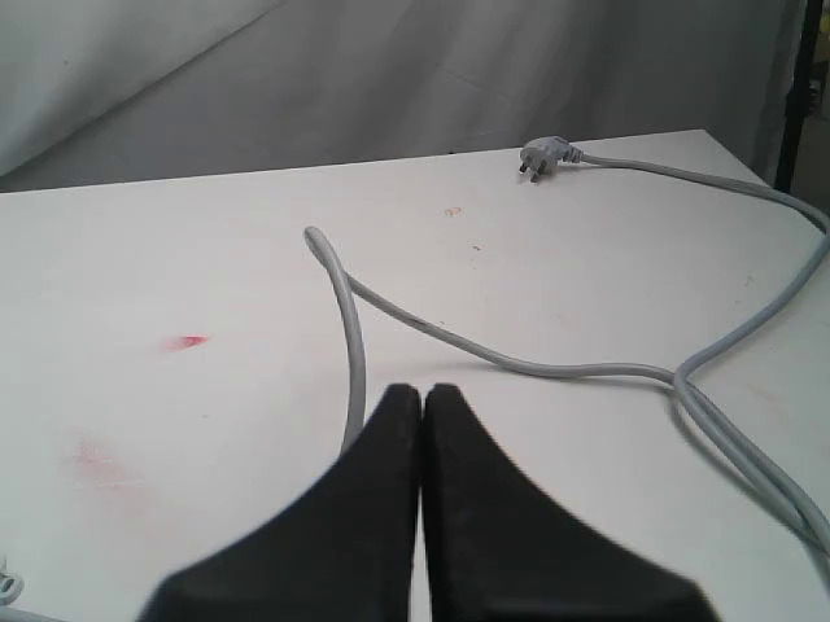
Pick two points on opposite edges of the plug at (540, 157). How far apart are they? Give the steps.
Actual size ≈ 5.6 cm
Endpoints: (519, 168), (572, 143)
Size in the image = √((572 − 519)² + (168 − 143)²) = 59 px
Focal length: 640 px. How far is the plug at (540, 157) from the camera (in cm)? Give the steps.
Distance = focal length × actual size ÷ size in the image = 640 × 5.6 ÷ 59 = 60.7 cm
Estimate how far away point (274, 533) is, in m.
0.067
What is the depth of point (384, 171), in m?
0.658
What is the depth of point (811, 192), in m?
0.898
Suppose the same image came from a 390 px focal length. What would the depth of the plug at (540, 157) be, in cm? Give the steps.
Distance = focal length × actual size ÷ size in the image = 390 × 5.6 ÷ 59 = 37.0 cm
